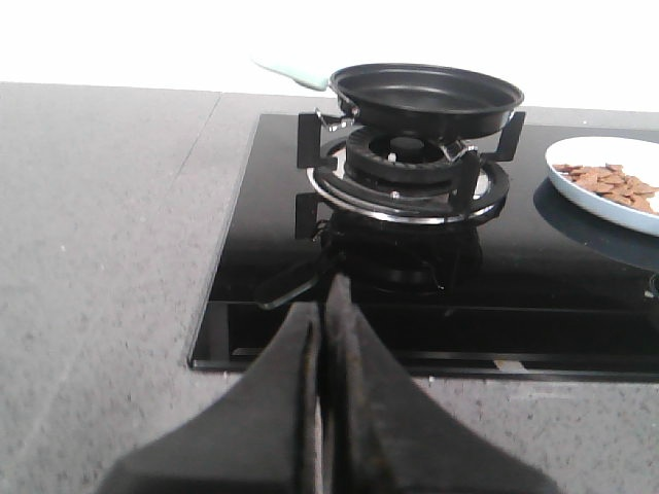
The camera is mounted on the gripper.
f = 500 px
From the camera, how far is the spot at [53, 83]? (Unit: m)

~0.683 meters

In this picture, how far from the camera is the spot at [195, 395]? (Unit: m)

~0.248 meters

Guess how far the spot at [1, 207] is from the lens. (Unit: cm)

~39.5 centimeters

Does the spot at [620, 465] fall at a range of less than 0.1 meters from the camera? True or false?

false

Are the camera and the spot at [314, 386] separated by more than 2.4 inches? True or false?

true

